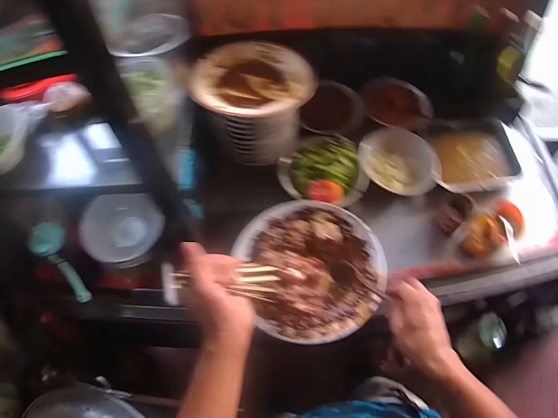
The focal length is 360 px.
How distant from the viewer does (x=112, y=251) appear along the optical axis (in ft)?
1.92

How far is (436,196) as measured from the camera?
0.69 metres

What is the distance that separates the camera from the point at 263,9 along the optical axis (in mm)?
635

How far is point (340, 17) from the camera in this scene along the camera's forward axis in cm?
66.4

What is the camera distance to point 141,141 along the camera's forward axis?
0.39 meters

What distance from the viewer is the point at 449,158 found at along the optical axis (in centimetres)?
67.8

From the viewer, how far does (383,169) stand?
2.255ft

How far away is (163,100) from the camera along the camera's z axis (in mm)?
460

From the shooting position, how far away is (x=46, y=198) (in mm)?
602

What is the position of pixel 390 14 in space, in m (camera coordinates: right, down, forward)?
(0.248, -0.398, 0.646)
